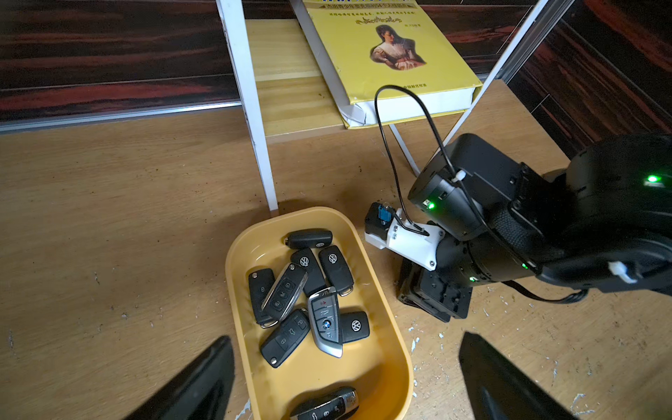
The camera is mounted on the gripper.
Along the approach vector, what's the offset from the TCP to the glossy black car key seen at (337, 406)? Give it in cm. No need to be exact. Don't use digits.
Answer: nine centimetres
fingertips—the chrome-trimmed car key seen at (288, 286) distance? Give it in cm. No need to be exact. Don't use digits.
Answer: twenty-three centimetres
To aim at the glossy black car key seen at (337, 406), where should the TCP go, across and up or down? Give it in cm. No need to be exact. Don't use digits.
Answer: left by one centimetre, down by twenty-two centimetres
